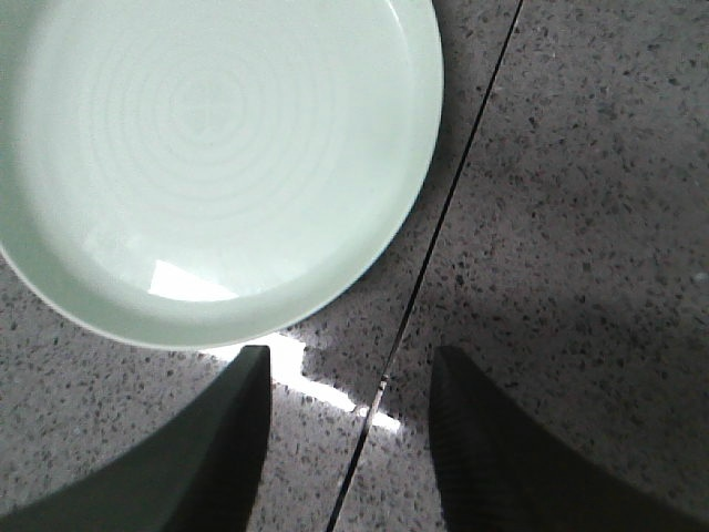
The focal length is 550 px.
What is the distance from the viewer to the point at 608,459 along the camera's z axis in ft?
0.63

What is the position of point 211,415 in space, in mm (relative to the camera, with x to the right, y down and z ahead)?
(-22, 25, 83)

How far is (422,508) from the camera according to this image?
201mm

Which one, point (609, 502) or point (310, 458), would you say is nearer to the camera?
point (609, 502)

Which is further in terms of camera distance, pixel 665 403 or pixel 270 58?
pixel 270 58

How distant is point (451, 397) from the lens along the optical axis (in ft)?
0.33

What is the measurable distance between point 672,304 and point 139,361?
0.650 feet

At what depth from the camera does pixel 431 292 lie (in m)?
0.21

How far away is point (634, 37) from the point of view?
0.21 m

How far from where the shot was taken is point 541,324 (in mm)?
202

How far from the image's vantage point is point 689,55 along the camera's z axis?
0.21 m

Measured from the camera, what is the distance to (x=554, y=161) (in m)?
0.21

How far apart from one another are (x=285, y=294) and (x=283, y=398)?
0.122 ft

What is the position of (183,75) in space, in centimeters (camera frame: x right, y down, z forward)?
(-7.0, -6.9, 22.1)

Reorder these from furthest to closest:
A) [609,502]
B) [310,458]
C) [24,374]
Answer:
[24,374]
[310,458]
[609,502]

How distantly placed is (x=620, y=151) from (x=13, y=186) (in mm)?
236

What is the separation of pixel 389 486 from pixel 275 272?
90 millimetres

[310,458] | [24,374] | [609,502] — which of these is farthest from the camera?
[24,374]

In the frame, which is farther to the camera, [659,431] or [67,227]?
[67,227]

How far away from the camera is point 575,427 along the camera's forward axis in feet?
0.64

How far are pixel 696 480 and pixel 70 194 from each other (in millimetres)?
254

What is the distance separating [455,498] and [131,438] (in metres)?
0.15

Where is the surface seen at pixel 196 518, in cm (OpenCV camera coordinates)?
(-1.8, 3.1, 6.3)
